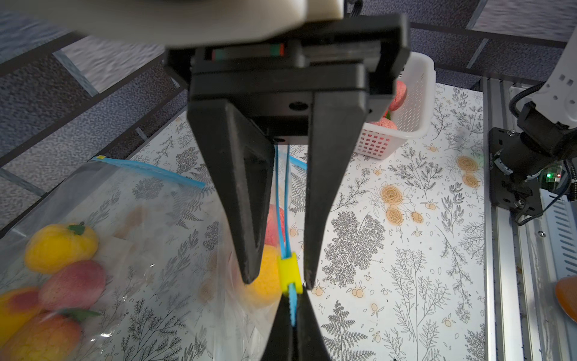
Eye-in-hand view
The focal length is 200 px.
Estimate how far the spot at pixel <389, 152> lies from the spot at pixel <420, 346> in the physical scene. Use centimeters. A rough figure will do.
28
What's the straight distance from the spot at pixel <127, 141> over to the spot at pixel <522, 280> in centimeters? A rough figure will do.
79
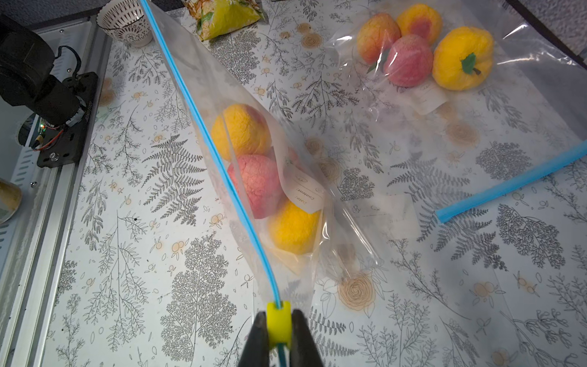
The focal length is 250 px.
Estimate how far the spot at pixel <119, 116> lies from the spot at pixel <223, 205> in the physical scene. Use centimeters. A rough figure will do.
27
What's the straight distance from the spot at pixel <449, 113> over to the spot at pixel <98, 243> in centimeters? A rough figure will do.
53
